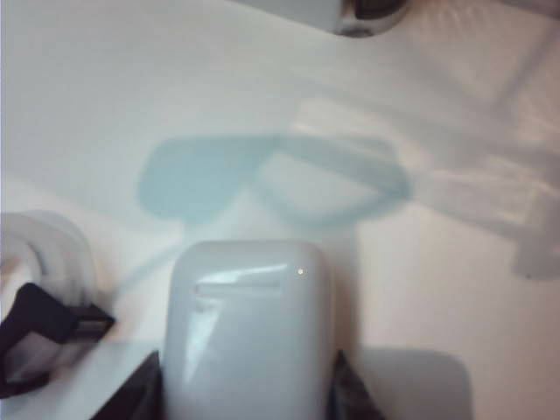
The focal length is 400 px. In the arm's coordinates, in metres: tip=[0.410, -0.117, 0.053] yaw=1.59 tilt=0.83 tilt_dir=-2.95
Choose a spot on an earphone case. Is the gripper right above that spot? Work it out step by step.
Earphone case: pixel (247, 329)
Spot straight below the gripper: (248, 370)
Gap right in the image ≈ 0.000 m
Gap up in the image ≈ 0.009 m
Image right, in the arm's axes = (cos(yaw), sin(yaw)) = (cos(1.59), sin(1.59)) = (-0.019, 1.000)
Image up, in the arm's axes = (-sin(yaw), cos(yaw)) = (-1.000, -0.019)
Move = gap right × image right + gap up × image up = 0.000 × (-0.019, 1.000) + 0.009 × (-1.000, -0.019) = (-0.009, 0.000) m
Target = tip + move = (0.410, -0.117) + (-0.009, 0.000) = (0.401, -0.117) m
Length of the move = √((-0.009)² + 0.000²) = 0.009 m
Lined up (within 0.02 m)? 0.009 < 0.02, so yes
